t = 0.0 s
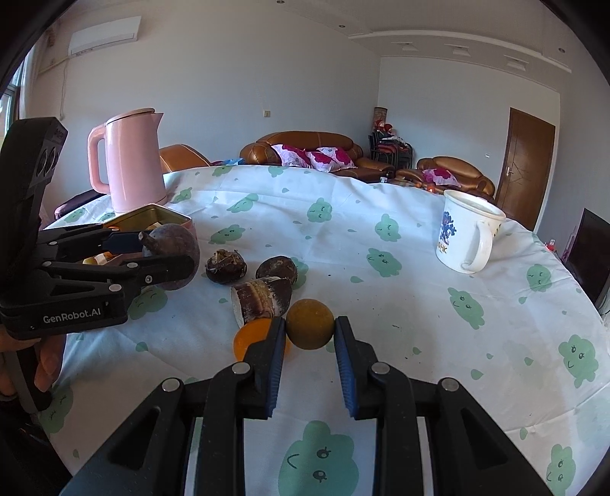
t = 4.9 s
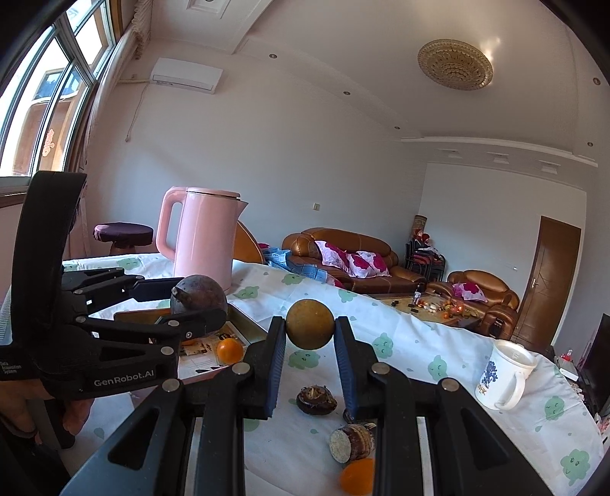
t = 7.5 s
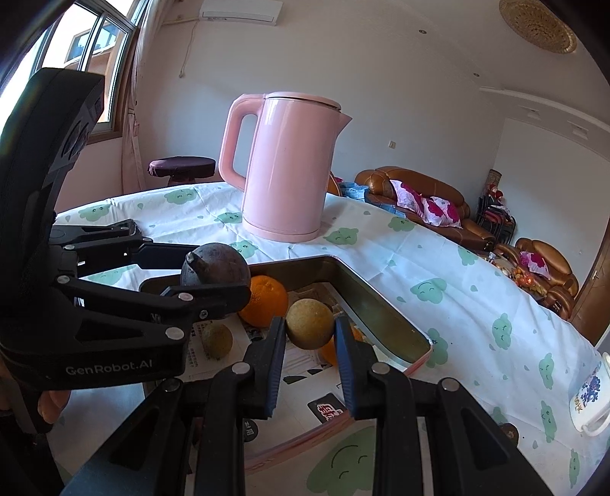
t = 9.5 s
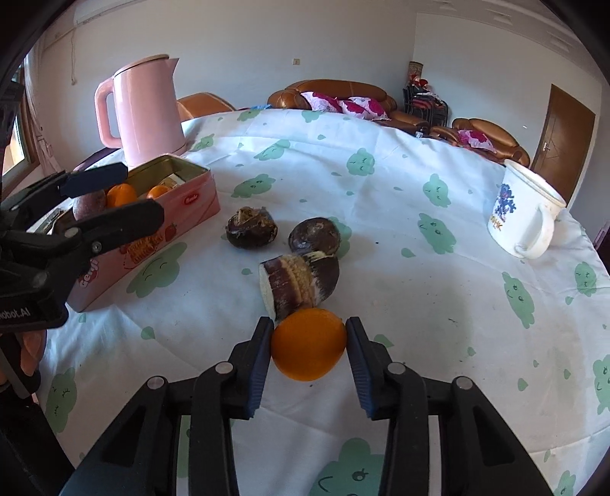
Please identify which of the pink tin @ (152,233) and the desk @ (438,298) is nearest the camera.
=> pink tin
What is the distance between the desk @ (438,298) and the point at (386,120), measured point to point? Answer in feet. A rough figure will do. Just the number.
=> 10
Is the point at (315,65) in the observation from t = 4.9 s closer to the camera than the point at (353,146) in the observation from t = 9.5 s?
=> Nope.
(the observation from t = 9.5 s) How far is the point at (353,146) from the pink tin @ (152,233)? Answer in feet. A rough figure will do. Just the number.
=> 1
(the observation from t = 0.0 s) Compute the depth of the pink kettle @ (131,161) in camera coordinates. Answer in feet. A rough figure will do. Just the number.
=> 1
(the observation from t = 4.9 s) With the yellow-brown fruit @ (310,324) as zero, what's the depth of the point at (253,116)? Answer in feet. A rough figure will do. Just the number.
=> 7
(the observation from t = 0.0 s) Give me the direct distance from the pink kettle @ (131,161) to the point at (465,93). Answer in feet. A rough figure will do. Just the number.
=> 15
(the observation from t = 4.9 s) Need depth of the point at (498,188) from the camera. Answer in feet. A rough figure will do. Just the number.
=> 10
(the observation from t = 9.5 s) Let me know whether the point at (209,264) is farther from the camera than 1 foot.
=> Nope.
